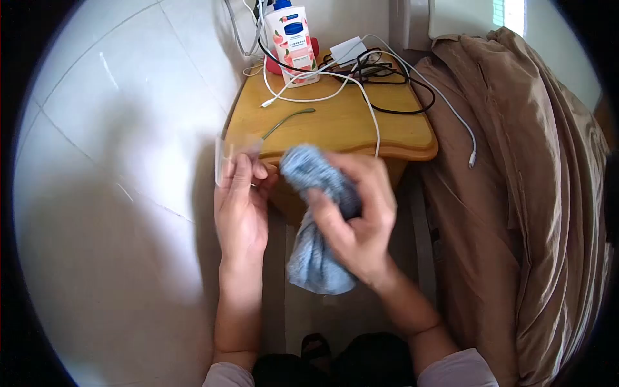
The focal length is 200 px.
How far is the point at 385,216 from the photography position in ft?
0.594

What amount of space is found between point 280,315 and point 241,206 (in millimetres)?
611

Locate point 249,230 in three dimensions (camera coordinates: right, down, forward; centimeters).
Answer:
(-7.8, 3.7, 21.3)

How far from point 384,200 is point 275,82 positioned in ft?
1.341

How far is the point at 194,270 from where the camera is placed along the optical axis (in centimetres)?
25.3

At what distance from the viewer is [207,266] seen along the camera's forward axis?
274 mm

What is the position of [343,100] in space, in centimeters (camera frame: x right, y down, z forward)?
(4.6, -17.9, 33.2)

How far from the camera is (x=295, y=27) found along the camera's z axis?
0.240 m

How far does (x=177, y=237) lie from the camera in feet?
0.740

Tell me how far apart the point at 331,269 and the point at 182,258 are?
0.214 m

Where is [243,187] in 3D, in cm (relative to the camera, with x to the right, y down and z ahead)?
(-8.6, -1.2, 21.8)

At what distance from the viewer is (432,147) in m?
0.279

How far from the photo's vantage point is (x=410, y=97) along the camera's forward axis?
12.61 inches

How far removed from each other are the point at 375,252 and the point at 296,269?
0.338ft

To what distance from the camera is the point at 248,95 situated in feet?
1.277

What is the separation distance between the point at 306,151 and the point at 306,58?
0.257 metres

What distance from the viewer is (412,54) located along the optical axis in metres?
0.350
